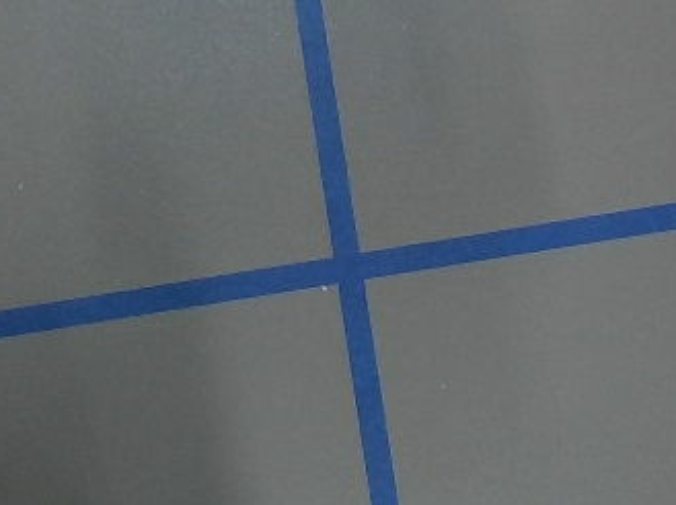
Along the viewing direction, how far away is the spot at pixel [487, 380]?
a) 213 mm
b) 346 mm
b
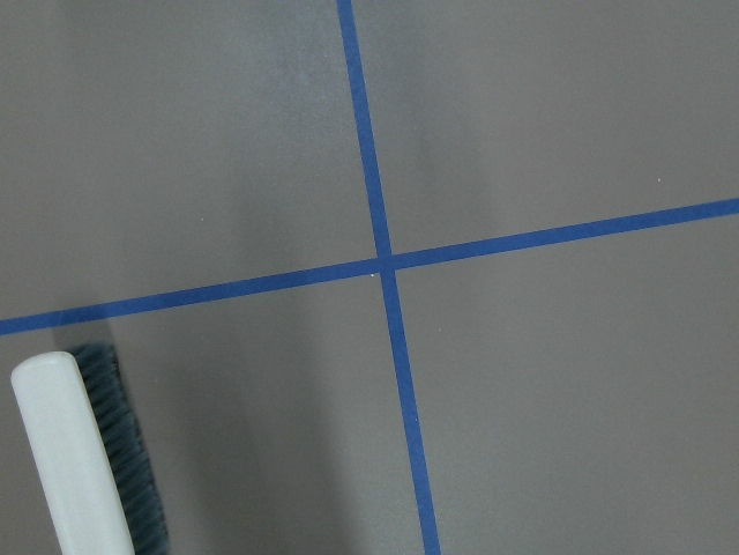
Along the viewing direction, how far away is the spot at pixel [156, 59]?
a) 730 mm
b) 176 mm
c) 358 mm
c
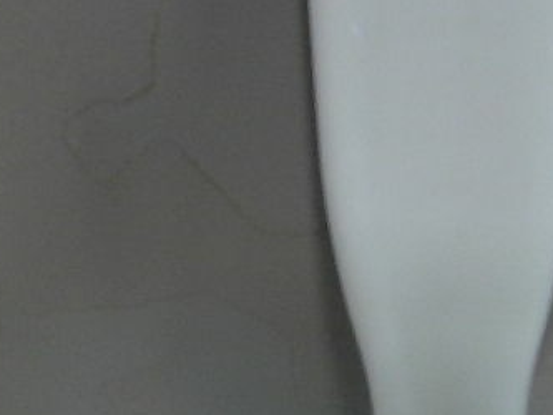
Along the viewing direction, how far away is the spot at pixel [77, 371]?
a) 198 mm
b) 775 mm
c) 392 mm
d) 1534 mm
a
